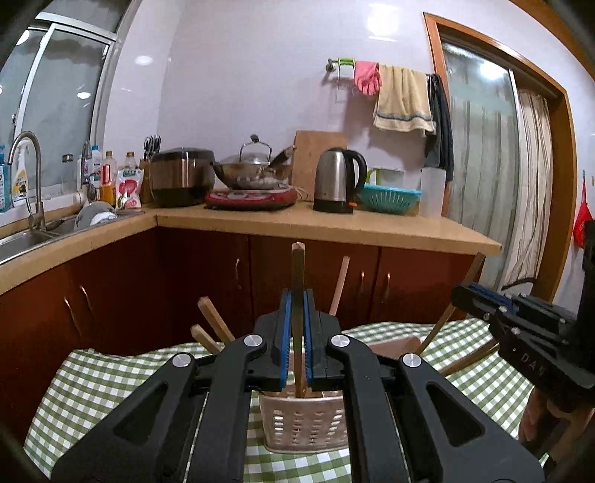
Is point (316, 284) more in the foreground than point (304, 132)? yes
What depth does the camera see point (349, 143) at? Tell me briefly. Looks like 41.2 inches.
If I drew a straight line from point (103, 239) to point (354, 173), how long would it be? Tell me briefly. Roughly 31.9 inches in a straight line.
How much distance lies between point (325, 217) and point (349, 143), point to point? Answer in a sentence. I'd say 22.2 inches.
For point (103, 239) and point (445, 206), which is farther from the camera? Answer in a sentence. Point (445, 206) is further.
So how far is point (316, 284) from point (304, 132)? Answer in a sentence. My estimate is 30.5 inches.
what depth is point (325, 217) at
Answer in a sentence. It's roughly 27.4 inches from the lens.
